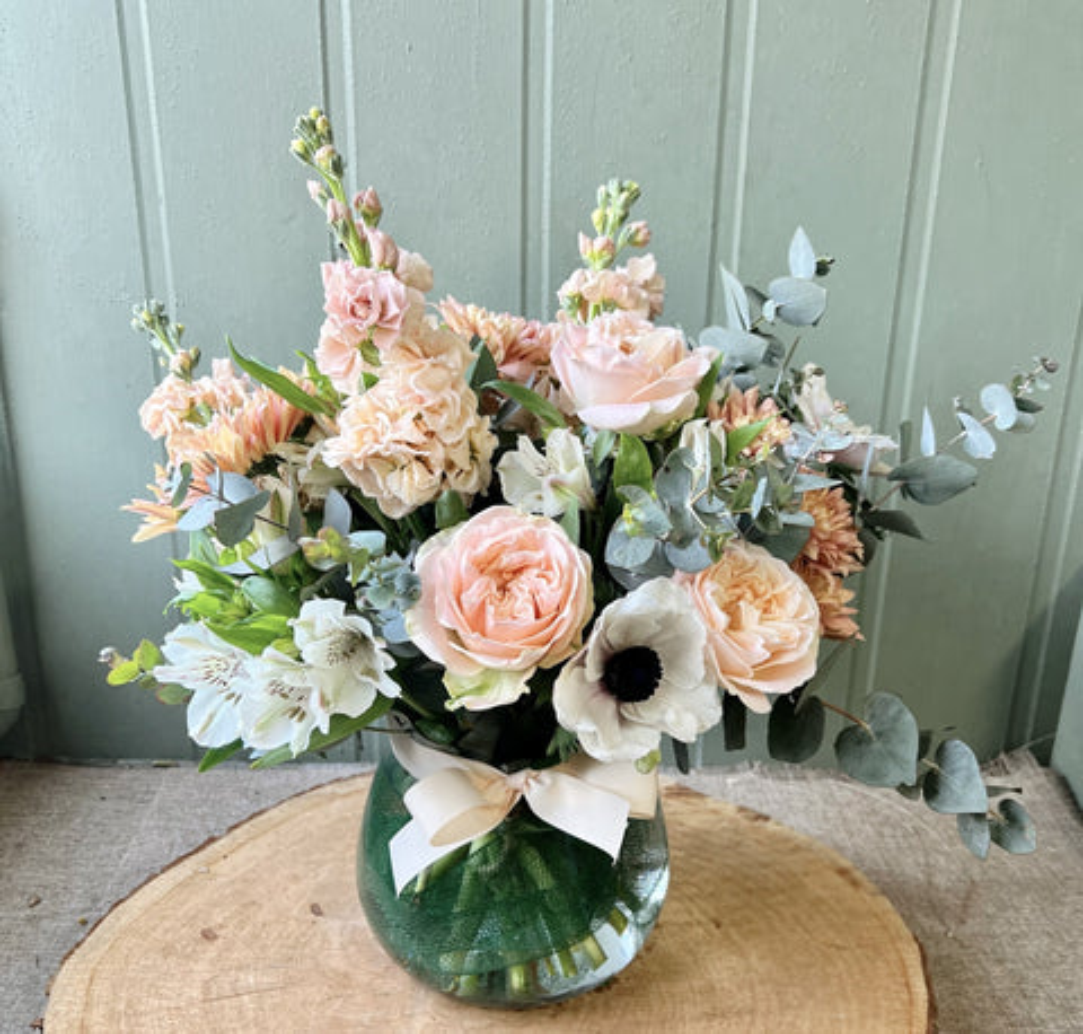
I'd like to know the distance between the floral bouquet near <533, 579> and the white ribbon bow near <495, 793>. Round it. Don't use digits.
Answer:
five inches
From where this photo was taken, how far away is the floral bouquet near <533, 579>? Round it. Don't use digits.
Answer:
twenty-seven inches
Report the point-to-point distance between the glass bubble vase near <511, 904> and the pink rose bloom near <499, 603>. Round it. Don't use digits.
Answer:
seven inches
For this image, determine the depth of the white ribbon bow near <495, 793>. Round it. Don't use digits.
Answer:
thirty inches
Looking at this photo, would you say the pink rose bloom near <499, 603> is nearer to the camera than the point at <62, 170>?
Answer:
yes
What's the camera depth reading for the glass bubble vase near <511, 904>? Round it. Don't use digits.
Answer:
thirty-one inches
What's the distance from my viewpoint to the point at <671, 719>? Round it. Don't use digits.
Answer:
twenty-eight inches
